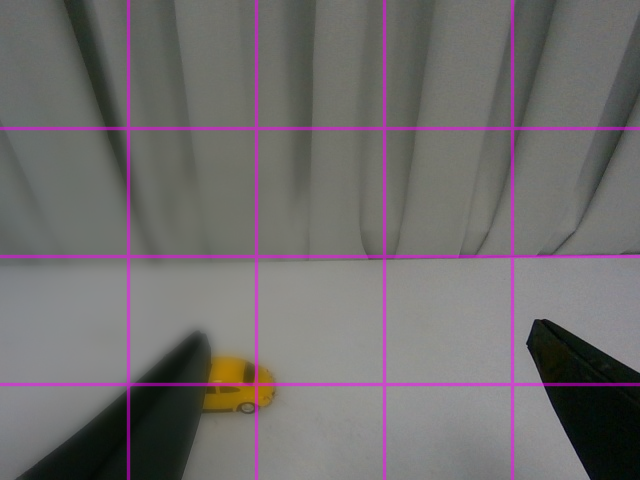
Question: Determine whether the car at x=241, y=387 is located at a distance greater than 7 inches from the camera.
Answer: yes

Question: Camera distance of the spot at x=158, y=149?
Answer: 19 inches

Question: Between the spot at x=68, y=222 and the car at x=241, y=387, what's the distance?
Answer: 14 inches

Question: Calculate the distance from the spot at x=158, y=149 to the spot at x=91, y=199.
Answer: 5 inches

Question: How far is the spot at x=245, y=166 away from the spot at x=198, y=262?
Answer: 7 inches

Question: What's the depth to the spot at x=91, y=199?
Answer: 20 inches

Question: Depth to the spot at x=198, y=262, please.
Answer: 23 inches

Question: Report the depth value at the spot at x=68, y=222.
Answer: 21 inches

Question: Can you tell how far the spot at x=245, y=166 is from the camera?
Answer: 19 inches

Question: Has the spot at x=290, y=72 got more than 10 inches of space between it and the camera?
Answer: yes

